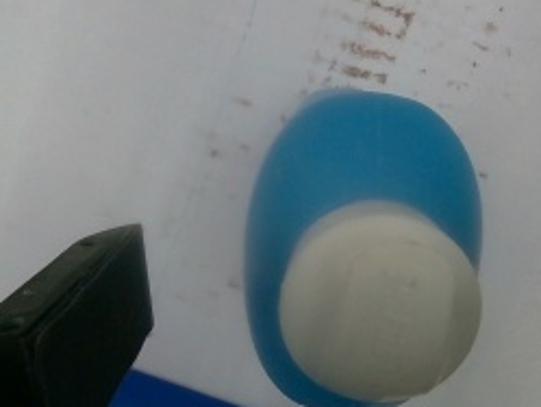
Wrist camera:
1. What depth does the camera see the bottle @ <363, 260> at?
3 inches.
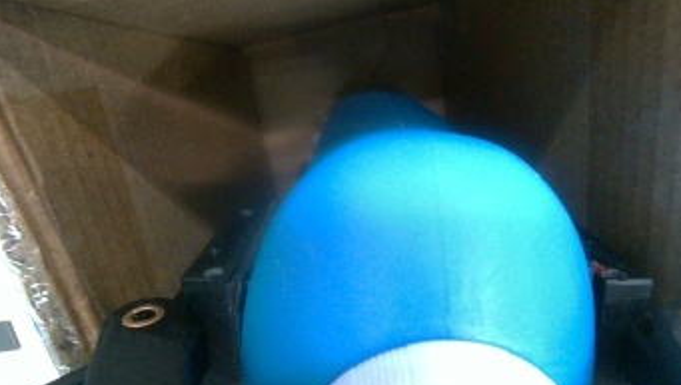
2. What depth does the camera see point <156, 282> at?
4 inches.
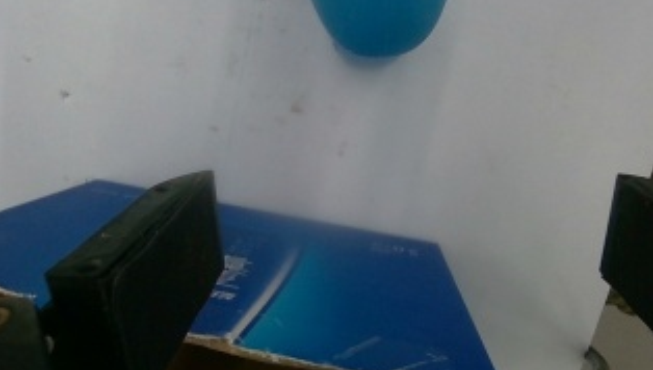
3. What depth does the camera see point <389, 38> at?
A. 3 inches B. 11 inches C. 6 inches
C
